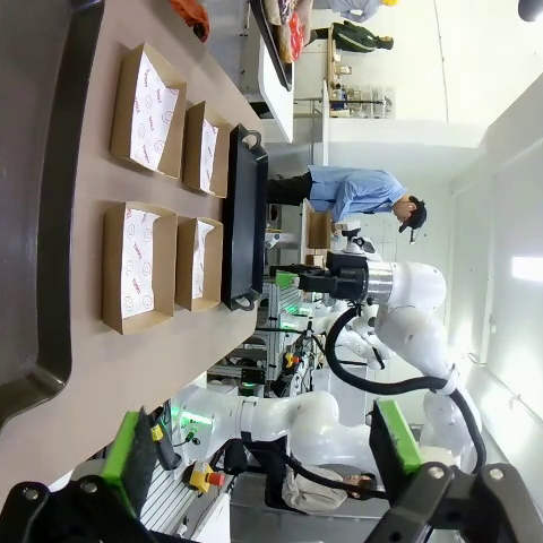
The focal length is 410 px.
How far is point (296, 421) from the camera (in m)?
0.964
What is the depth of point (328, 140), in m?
4.150
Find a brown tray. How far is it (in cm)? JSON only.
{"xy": [3, 65], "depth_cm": 24.4}
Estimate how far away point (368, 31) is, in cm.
441.6
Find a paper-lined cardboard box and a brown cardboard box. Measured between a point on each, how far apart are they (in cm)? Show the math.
Paper-lined cardboard box: pixel (149, 112), depth ~ 49.0 cm
Brown cardboard box: pixel (164, 225), depth ~ 53.5 cm
Gap in the image plane ~ 14.6 cm
Depth gap = 53.5 - 49.0 = 4.5 cm
Straight-line distance = sqrt(gap in the image plane**2 + depth gap**2) = sqrt(14.6**2 + 4.5**2) = 15.3 cm
